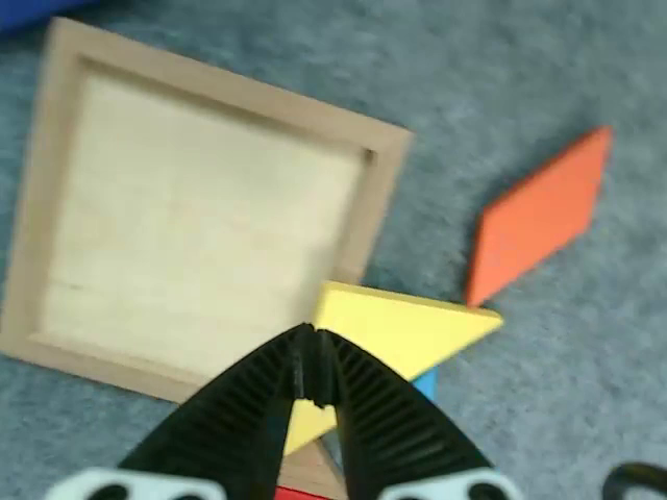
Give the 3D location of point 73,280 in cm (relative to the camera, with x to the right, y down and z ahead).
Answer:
(-10.1, 1.1, 17.5)

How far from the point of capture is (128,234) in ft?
0.561

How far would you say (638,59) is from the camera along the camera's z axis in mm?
157

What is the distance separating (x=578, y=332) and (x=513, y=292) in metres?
0.030

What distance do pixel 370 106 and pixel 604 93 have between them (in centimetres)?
7.9

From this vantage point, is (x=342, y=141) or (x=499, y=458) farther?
(x=499, y=458)

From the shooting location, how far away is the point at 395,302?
0.533ft

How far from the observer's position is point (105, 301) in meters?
0.177

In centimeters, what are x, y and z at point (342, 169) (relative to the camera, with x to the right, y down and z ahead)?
(-0.1, -2.9, 16.5)

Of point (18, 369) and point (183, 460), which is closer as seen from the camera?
point (183, 460)

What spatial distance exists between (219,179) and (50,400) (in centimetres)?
11.4

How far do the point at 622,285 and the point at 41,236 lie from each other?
0.210 metres

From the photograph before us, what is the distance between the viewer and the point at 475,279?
0.542ft

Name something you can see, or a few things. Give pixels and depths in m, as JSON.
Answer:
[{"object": "orange parallelogram", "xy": [538, 214], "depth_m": 0.160}, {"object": "yellow triangle", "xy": [405, 328], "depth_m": 0.166}]

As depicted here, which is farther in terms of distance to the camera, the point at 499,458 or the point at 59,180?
the point at 499,458

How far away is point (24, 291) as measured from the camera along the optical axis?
170 mm

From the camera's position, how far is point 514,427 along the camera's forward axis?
18.8cm

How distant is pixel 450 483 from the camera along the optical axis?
0.075m
